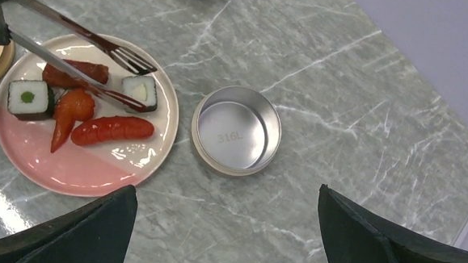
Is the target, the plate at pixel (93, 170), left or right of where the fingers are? Left.
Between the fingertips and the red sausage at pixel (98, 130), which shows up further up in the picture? The red sausage at pixel (98, 130).
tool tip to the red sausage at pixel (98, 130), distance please Approx. 0.272 m.
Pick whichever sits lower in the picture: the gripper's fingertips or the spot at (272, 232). The spot at (272, 232).
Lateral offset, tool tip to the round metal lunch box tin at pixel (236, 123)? 0.004 m to the right.
